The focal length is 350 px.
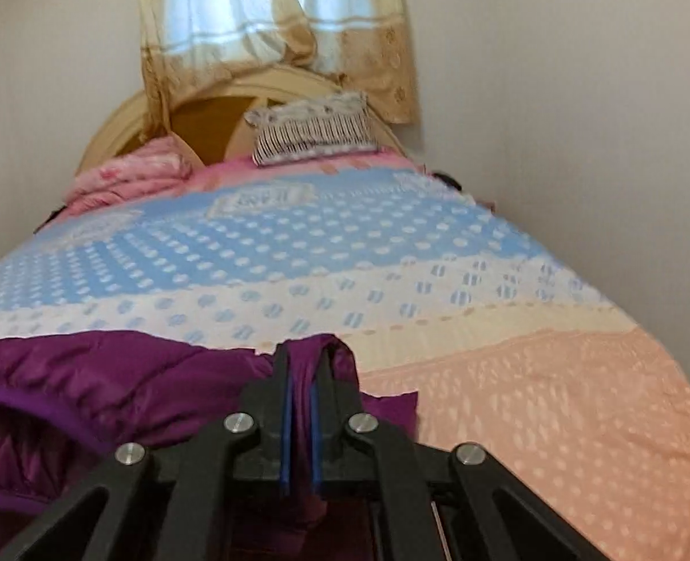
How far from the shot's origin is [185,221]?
0.861 m

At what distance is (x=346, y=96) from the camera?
155.1cm

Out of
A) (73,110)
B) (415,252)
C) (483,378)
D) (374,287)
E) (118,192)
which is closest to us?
(483,378)

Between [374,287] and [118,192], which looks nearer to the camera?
[374,287]

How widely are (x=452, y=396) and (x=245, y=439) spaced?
295 millimetres

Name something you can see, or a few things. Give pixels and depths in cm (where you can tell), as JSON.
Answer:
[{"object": "jacket", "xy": [39, 401]}, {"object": "rounded headboard", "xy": [216, 120], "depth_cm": 155.9}]

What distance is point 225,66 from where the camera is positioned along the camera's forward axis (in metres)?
1.414

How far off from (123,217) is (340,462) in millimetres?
1203

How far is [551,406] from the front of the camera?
280 mm

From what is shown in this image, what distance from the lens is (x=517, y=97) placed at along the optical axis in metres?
1.506

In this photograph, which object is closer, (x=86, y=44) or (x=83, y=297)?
(x=83, y=297)

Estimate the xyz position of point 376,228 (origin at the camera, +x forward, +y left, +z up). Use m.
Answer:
(0.710, -0.064, 0.105)

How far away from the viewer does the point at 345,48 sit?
1.549 m

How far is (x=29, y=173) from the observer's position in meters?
1.471

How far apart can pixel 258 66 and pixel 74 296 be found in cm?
142.9

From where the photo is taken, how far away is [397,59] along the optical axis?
61.41 inches

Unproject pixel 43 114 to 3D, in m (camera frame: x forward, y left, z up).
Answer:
(1.335, 1.764, 0.993)

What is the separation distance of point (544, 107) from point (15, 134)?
302.8cm
